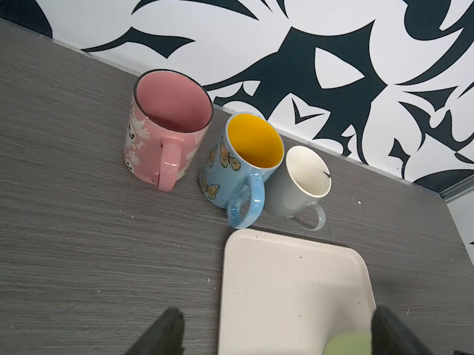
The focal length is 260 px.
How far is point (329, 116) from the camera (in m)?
0.58
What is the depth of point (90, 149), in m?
0.34
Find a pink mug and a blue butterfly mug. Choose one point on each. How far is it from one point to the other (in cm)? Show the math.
Pink mug: at (172, 106), depth ~ 33.9 cm
Blue butterfly mug: at (224, 168), depth ~ 33.0 cm
Gap across the image ~ 10.2 cm
Depth gap = 33.9 - 33.0 = 0.9 cm
Distance = sqrt(gap across the image**2 + depth gap**2) = sqrt(10.2**2 + 0.9**2) = 10.2 cm
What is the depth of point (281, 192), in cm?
38.2
